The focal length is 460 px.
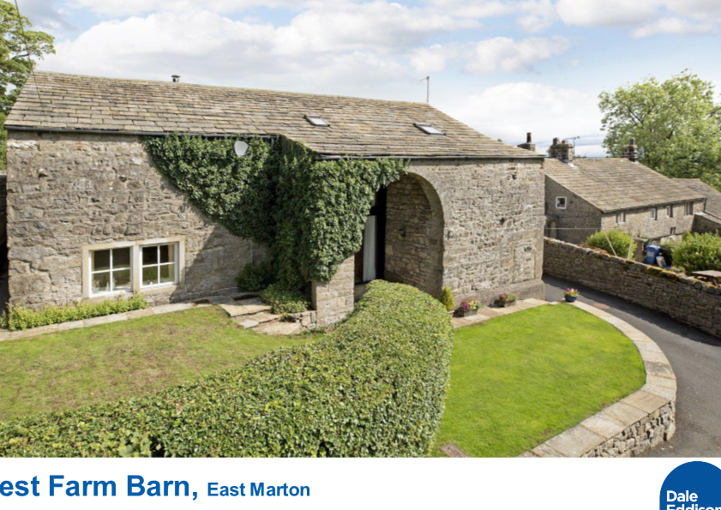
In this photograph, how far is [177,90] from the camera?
42.9 ft

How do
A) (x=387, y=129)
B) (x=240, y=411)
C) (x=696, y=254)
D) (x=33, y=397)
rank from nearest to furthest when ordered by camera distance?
(x=240, y=411) → (x=33, y=397) → (x=387, y=129) → (x=696, y=254)

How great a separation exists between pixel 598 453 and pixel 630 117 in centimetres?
4761

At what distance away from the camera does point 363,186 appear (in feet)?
37.2

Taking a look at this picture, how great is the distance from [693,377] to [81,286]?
14752 mm

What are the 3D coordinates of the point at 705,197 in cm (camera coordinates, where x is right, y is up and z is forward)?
(2373, 400, 3337)

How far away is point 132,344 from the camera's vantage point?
8846mm

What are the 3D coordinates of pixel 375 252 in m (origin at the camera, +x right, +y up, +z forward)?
(0.48, 0.10, 15.41)

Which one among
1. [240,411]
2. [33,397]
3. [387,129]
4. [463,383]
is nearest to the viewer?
[240,411]

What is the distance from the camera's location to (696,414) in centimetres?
1013

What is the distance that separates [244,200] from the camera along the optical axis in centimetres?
1192

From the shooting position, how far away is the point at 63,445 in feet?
12.8

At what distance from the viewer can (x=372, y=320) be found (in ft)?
25.6

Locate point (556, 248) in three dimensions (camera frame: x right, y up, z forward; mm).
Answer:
(8679, 326, 21123)

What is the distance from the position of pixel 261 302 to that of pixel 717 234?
2759cm

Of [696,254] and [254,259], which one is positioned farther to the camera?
[696,254]

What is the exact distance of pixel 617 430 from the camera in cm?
831

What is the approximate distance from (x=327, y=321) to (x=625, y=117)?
47.0 metres

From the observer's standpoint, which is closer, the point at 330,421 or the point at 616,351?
the point at 330,421

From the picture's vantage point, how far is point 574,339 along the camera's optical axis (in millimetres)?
12894

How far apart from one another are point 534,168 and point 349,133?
6631mm

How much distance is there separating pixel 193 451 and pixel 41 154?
27.2ft

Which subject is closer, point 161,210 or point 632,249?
point 161,210
